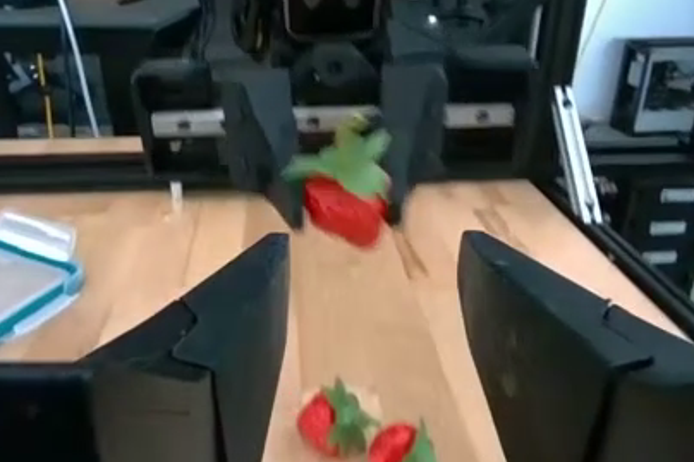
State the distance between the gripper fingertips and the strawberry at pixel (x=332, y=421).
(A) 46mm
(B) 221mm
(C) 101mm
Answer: B
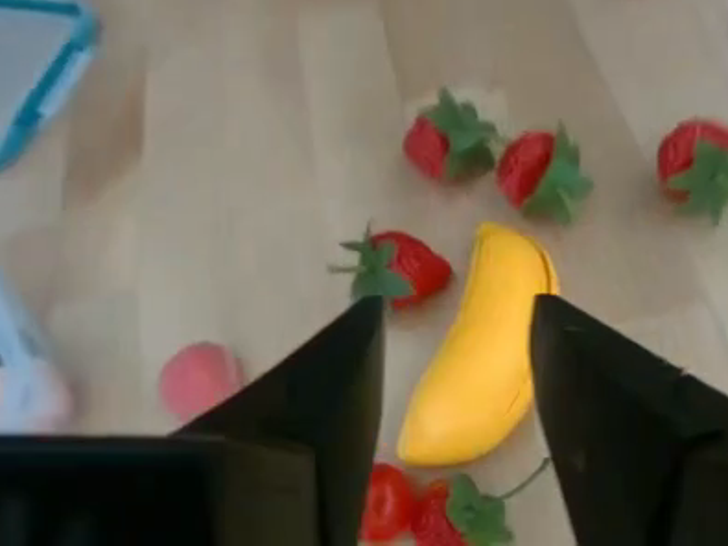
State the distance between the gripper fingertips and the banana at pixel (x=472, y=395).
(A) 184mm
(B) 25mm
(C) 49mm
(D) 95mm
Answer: D
